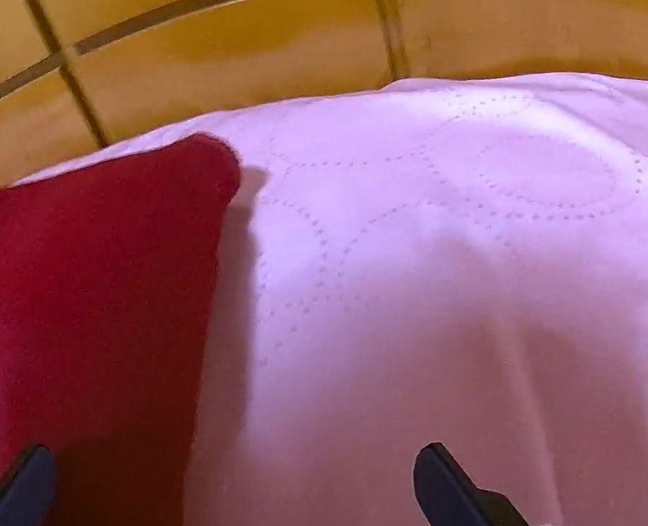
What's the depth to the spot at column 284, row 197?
28.0cm
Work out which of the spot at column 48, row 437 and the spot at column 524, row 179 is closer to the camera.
The spot at column 48, row 437
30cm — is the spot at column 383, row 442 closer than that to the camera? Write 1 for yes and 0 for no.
1
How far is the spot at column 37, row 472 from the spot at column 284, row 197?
22.8cm
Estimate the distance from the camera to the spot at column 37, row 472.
7.3cm
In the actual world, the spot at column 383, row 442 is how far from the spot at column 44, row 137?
63.9cm
